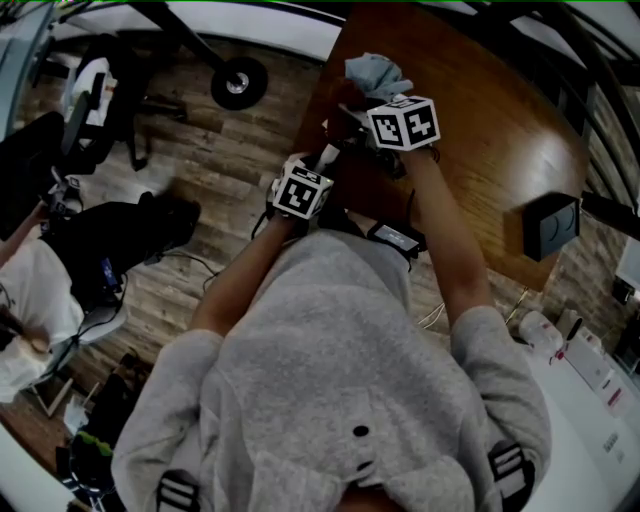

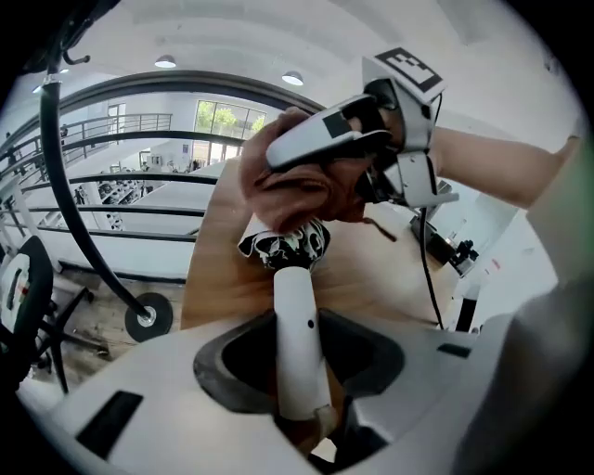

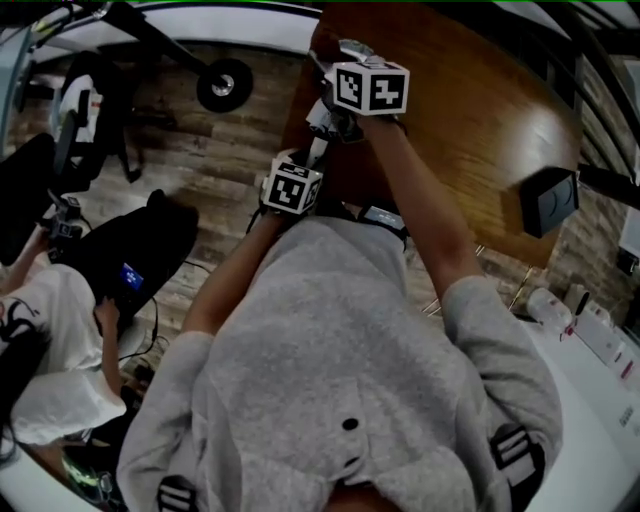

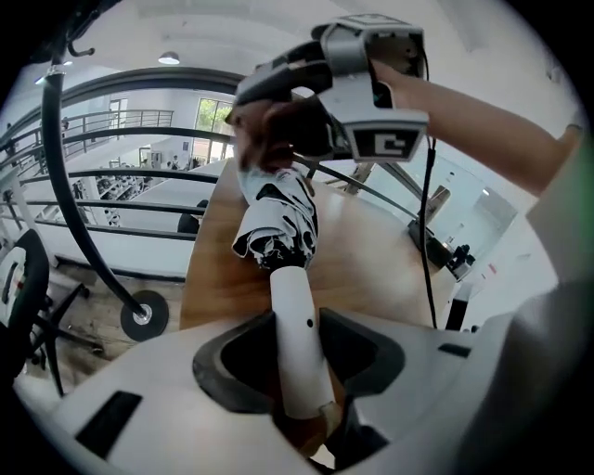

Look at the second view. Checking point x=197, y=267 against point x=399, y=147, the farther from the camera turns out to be point x=197, y=267.
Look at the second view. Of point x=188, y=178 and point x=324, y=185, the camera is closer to point x=324, y=185.
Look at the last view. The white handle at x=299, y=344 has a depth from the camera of 3.2 in.
